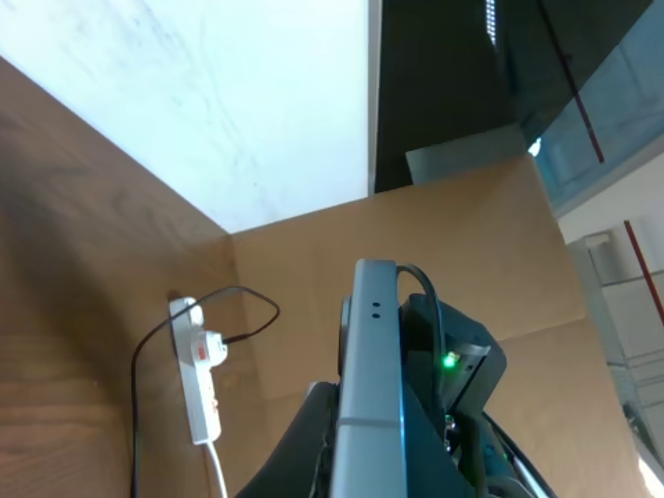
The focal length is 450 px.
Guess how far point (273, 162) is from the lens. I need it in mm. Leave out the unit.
793
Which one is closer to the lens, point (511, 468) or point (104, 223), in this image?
point (511, 468)
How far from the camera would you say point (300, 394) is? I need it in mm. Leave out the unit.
1032
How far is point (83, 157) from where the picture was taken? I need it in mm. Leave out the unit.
539
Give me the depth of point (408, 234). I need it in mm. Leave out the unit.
1064
